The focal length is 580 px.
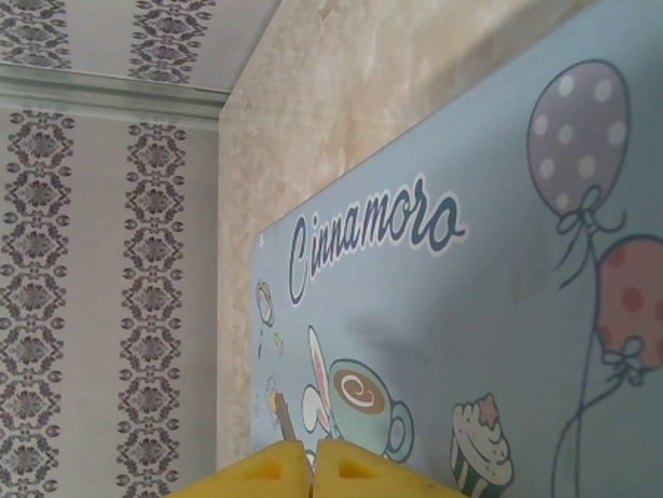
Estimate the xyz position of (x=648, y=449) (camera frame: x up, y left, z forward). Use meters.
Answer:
(-0.022, -0.035, 0.064)

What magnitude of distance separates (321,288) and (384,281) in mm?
32

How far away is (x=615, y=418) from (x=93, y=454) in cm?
68.5

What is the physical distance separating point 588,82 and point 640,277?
2.5 centimetres

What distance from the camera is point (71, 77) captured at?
662mm

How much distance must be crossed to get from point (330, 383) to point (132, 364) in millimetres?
593

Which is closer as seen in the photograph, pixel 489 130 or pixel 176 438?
pixel 489 130

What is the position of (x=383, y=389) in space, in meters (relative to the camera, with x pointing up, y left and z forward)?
(-0.028, -0.010, 0.115)

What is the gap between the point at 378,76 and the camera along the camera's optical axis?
286mm

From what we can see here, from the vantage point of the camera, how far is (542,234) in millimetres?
79

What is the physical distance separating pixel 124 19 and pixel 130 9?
21mm

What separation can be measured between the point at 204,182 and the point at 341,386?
63.3 centimetres

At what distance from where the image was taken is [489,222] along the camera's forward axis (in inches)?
3.52

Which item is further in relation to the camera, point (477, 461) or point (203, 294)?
point (203, 294)

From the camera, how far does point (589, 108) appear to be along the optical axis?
0.240 feet

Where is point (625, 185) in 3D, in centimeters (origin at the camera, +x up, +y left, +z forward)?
(0.7, -3.4, 6.8)

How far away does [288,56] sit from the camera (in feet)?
1.41

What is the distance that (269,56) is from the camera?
48.6cm

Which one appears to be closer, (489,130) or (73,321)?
(489,130)

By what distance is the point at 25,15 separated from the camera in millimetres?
544

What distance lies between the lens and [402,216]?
0.11m

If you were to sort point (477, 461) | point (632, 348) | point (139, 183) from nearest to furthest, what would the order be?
point (632, 348) < point (477, 461) < point (139, 183)

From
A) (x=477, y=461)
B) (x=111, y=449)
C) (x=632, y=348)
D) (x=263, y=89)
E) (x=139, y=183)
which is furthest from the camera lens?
(x=139, y=183)
